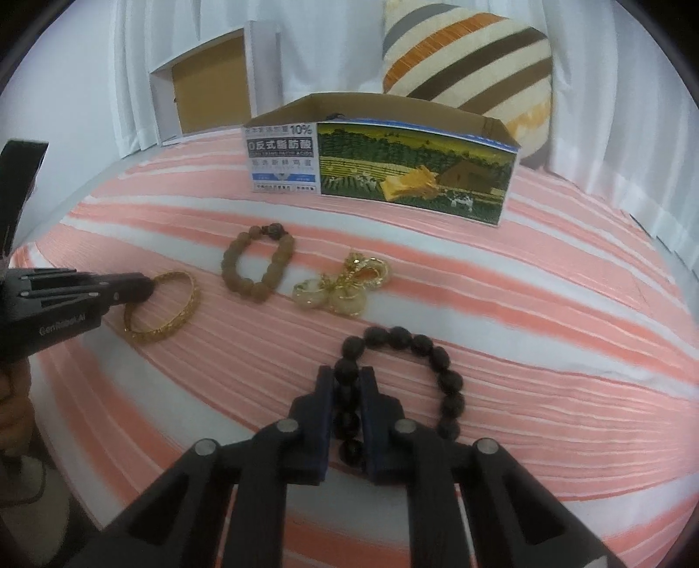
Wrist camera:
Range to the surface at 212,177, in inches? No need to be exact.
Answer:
approx. 12 in
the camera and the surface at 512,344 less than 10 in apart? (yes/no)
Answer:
yes
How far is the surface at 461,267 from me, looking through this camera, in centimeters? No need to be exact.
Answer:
approx. 18 cm
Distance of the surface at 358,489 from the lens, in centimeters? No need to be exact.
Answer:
approx. 9 cm
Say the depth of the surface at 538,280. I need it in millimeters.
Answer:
approx. 177 mm
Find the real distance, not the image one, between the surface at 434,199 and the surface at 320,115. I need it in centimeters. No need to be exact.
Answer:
approx. 26 cm
